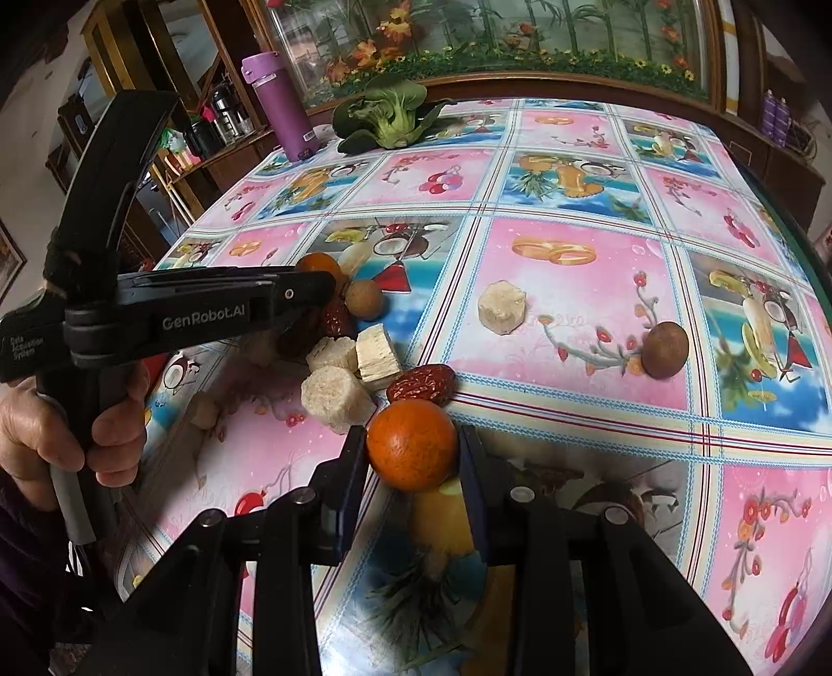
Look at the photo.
Query: Suppose someone mistakenly exchanged the positions of the purple flask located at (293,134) and the pale fruit chunk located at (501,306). Would the pale fruit chunk end up on the right or left of the purple flask from this camera's view?
A. right
B. left
Result: B
Query: Suppose the purple flask was accidentally set down in the pale fruit chunk's spot. To return it, should it go right or left in this view?
A. left
B. right
Result: A
Query: With a gradient filter shading the lower part of the frame, which of the pale fruit chunk or the purple flask receives heavier shading?
A. the pale fruit chunk
B. the purple flask
Result: A
Query: Using a camera frame where z increases straight out from the lens, is the z value of the pale fruit chunk smaller than that of the purple flask?
A. yes
B. no
Result: A
